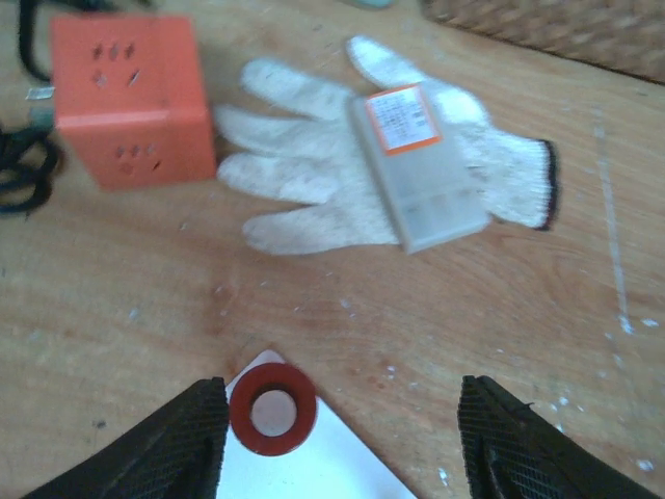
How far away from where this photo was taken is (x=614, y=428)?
0.226 m

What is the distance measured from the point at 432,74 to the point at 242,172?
0.523 feet

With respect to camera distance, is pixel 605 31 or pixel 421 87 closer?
pixel 421 87

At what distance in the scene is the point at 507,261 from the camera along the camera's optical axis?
24.9 centimetres

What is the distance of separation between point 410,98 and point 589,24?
157mm

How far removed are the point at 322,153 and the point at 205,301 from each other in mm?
106

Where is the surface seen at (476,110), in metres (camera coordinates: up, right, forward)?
(0.096, 0.091, 0.269)

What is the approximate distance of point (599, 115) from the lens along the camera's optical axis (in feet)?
1.012

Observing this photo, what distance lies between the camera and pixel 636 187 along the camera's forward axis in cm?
29.2

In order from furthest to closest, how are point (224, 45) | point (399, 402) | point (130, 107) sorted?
point (224, 45) → point (399, 402) → point (130, 107)

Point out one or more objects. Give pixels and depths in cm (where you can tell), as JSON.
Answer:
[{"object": "white plate", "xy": [323, 469], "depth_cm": 17.8}, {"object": "white glove", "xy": [302, 177], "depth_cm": 22.6}, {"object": "red ring", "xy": [272, 409]}, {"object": "orange cube", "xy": [130, 99], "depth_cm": 16.8}, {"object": "small clear case", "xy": [416, 172]}]

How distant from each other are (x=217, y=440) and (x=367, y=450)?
0.111m

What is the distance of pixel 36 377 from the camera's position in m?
0.179

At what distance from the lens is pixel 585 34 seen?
290 millimetres

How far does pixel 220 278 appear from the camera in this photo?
21.0 centimetres

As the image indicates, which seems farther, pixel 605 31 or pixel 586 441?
pixel 605 31

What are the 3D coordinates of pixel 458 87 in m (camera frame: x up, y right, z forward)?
(0.119, 0.085, 0.288)

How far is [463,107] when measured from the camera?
267 millimetres
